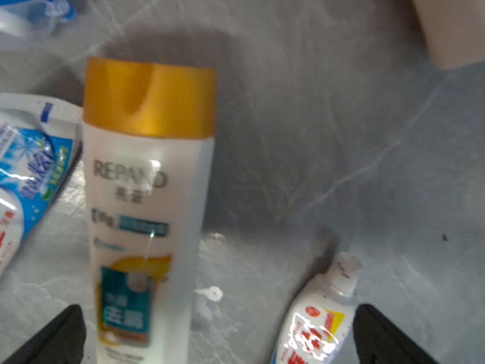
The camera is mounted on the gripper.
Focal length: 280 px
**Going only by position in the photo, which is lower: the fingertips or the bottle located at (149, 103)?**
the fingertips

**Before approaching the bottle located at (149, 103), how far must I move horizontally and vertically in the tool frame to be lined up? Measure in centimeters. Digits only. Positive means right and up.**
-1.9, 6.8

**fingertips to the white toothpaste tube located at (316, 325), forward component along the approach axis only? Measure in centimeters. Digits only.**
1.7

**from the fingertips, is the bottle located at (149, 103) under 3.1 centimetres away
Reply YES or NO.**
NO

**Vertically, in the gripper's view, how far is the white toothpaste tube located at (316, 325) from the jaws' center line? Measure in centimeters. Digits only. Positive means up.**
-2.7

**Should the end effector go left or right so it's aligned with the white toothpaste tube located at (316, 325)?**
right

